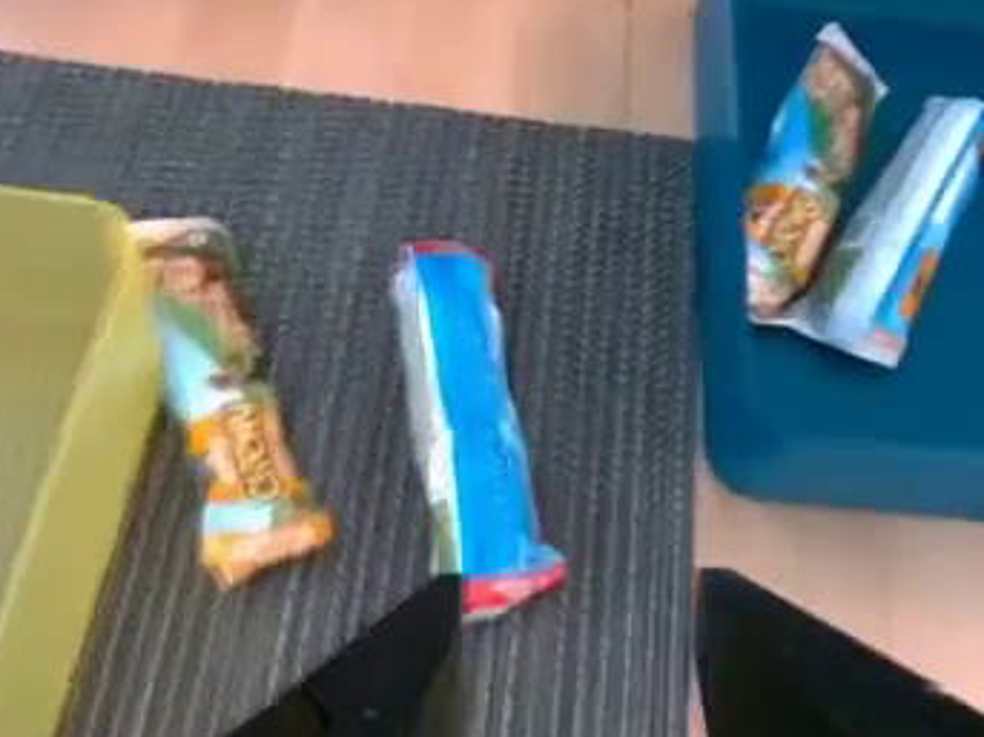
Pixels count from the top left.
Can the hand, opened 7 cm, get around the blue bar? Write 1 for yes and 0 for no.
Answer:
1
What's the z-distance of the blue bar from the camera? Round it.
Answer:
29 cm
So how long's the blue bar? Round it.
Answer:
13 cm
